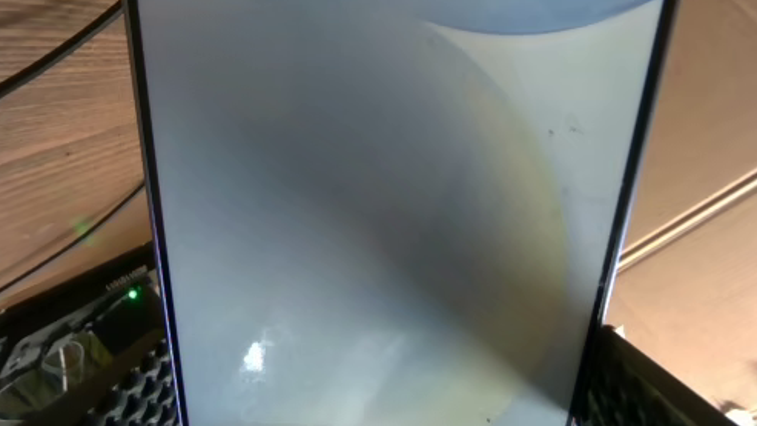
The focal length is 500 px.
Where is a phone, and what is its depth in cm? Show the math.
Pixel: (399, 51)
Opposite edges: (148, 179), (634, 179)
Span in pixels = 634 - 148 = 486 px
Physical span: about 7.2 cm
Distance from the camera = focal length * physical span / span in pixels = 500 * 7.2 / 486 = 7.4 cm
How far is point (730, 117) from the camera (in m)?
0.682
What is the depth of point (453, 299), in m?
0.081
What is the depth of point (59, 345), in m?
0.416
